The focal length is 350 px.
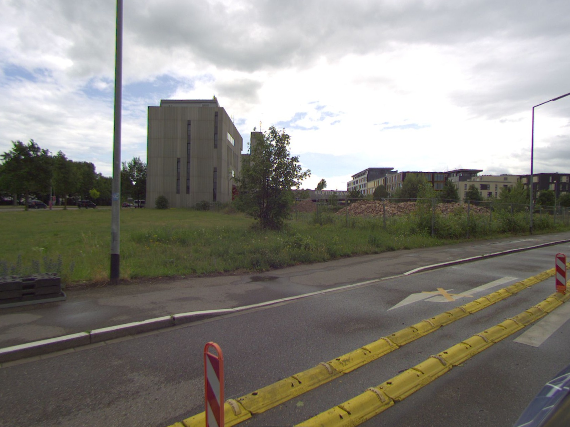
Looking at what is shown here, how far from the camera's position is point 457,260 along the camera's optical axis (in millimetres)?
10669

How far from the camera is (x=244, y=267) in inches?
333

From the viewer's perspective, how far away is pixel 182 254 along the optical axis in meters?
8.83

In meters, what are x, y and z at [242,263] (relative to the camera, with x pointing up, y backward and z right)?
(-1.16, -8.55, -1.04)

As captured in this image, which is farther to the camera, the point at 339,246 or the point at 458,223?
the point at 458,223

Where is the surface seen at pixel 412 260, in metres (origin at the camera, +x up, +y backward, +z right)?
(-1.31, -10.40, 3.67)

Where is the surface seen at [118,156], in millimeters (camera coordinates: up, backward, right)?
(986, -6193, -2961)

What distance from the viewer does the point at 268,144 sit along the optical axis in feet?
57.1

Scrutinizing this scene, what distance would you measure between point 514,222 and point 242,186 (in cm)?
1738

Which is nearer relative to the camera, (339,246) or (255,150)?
(339,246)

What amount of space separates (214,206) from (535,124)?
5636 centimetres

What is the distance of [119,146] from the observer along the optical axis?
20.2 feet

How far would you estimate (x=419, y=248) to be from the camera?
524 inches

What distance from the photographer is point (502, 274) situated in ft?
28.4

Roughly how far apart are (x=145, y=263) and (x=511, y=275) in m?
8.55

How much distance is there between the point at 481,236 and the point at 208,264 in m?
16.2

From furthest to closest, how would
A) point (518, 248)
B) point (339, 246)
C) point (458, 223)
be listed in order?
point (458, 223), point (518, 248), point (339, 246)

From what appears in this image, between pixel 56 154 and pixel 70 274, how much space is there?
67.5 m

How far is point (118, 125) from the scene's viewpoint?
618 cm

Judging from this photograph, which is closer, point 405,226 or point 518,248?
point 518,248

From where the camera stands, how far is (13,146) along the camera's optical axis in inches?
2029

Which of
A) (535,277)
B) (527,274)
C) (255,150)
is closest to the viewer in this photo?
(535,277)

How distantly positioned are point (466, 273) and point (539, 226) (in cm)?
2294
